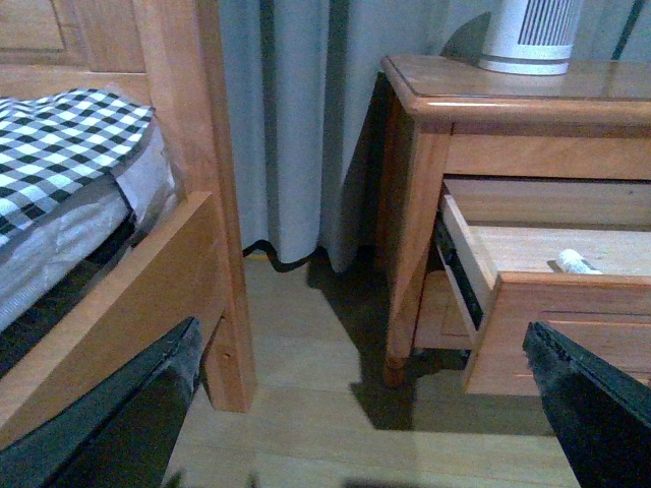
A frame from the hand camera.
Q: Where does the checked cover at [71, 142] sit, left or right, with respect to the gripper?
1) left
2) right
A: 1) left
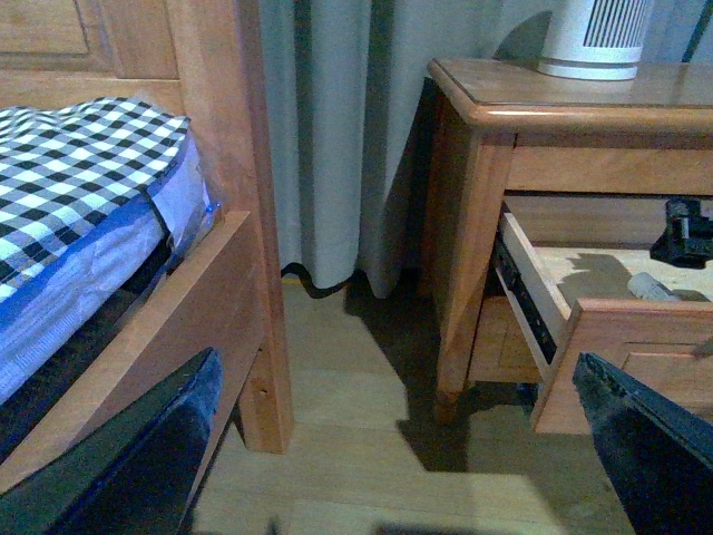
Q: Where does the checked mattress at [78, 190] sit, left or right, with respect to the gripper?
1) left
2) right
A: 1) left
